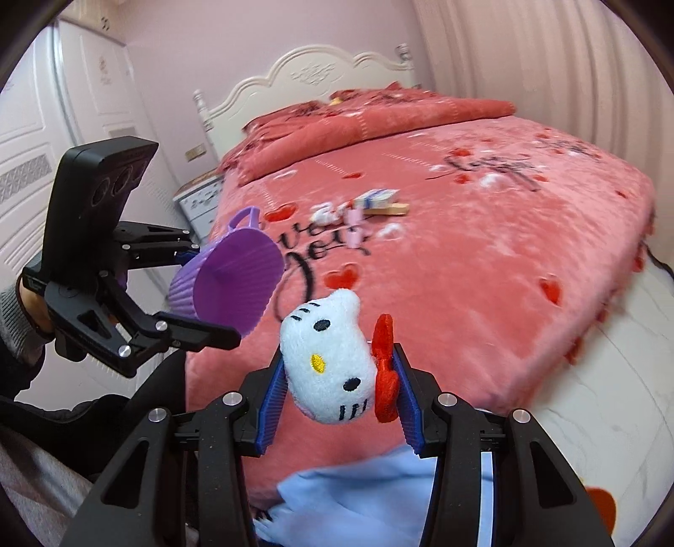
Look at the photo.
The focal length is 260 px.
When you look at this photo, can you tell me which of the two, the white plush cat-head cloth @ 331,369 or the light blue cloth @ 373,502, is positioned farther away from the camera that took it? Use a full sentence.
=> From the camera's viewpoint, the farther of the white plush cat-head cloth @ 331,369 and the light blue cloth @ 373,502 is the light blue cloth.
